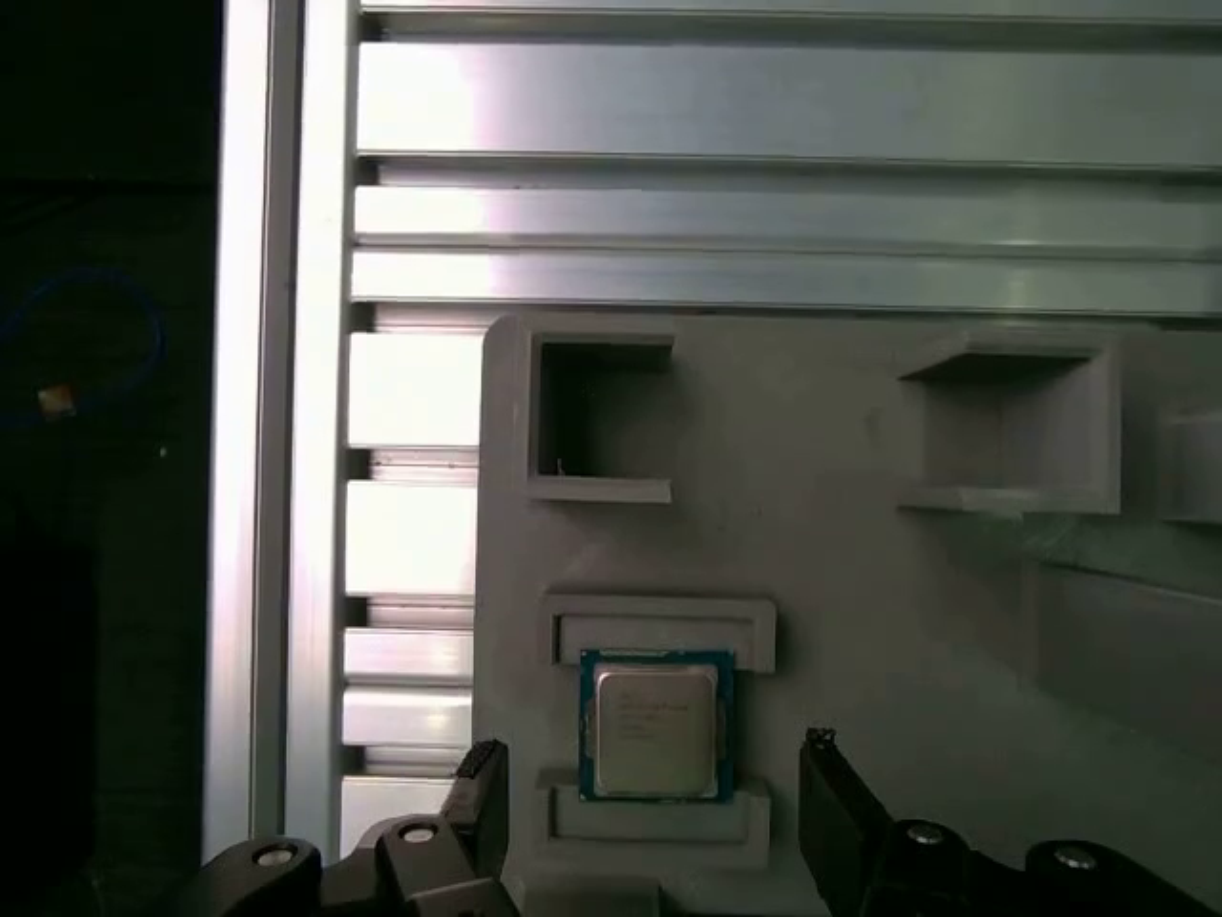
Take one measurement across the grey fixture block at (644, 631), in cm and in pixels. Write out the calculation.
Actual size ≈ 5.6 cm
Edge pixels: (543, 629), (774, 635)
Size in pixels = √((774 − 543)² + (635 − 629)²) = 231 px
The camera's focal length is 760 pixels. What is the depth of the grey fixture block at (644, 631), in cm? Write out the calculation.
Depth = focal length × actual size / size in pixels = 760 × 5.6 / 231 = 18.4 cm
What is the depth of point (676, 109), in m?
0.20
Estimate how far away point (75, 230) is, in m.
1.09
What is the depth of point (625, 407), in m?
0.20
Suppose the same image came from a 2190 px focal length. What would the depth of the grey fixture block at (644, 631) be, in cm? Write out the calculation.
Depth = focal length × actual size / size in pixels = 2190 × 5.6 / 231 = 53.1 cm
